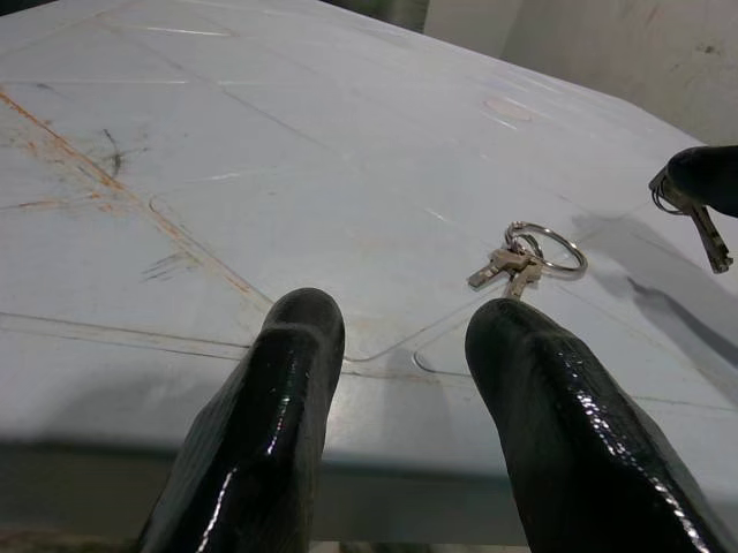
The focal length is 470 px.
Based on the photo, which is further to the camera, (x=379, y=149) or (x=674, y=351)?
(x=379, y=149)

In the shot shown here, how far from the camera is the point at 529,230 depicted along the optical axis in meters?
0.245

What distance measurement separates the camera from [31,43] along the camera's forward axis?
0.259 m

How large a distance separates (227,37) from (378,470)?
1.291ft

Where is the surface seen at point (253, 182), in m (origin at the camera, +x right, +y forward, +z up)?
(-0.053, 0.205, 0.042)

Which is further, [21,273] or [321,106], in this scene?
[321,106]

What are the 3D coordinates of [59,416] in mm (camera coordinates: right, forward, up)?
(-69, 101, -30)

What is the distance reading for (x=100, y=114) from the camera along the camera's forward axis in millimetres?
214

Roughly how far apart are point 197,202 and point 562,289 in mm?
157

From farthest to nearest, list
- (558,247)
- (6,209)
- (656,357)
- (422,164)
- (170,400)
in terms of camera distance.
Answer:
1. (422,164)
2. (558,247)
3. (656,357)
4. (6,209)
5. (170,400)

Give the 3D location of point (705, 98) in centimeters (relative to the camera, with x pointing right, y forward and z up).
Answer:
(59.0, 83.7, 32.5)

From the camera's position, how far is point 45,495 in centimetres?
10.6

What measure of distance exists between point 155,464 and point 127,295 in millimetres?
52

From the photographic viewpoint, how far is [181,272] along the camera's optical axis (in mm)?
148

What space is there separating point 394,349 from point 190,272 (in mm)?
69

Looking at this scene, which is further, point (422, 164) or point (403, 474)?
point (422, 164)

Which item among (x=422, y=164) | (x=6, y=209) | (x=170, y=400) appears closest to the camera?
(x=170, y=400)

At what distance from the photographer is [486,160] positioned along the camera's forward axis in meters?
0.320

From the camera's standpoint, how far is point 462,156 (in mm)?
314

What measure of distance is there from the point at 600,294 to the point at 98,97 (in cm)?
25.7

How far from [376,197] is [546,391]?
0.555 ft

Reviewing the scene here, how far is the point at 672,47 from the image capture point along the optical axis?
35.31 inches

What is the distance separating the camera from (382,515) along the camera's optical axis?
0.126 metres
